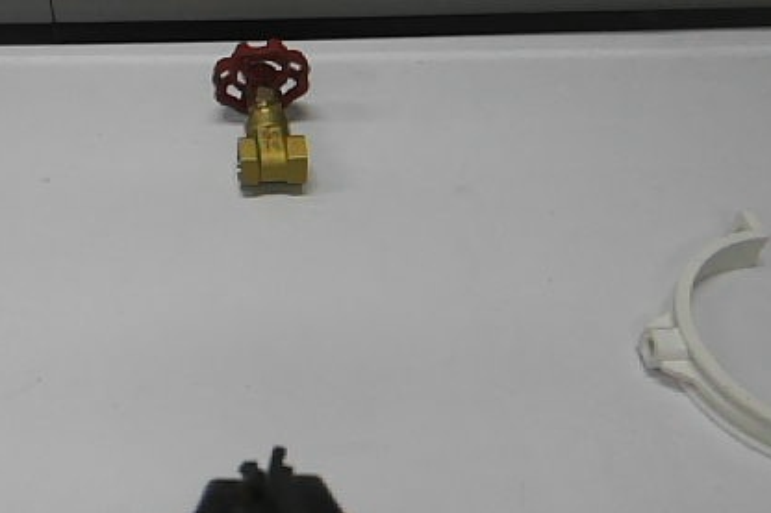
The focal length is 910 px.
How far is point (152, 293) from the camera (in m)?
0.420
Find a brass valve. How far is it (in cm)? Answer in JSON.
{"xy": [260, 78], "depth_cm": 47.7}
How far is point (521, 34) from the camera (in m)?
0.567
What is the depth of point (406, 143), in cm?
49.4
